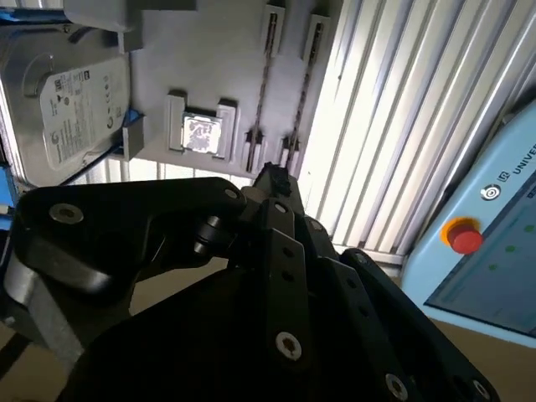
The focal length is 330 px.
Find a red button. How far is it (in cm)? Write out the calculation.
Position in the image: (466, 240)
Edge pixels: (455, 226), (474, 251)
Apparent size = sqrt((474 - 455)**2 + (251 - 226)**2) = 31 px
True size ~ 3.0 cm
Depth = focal length * true size / apparent size = 330 * 3.0 / 31 = 31.9 cm
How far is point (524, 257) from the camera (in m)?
0.353
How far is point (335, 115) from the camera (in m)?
0.315
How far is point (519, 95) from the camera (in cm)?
29.7
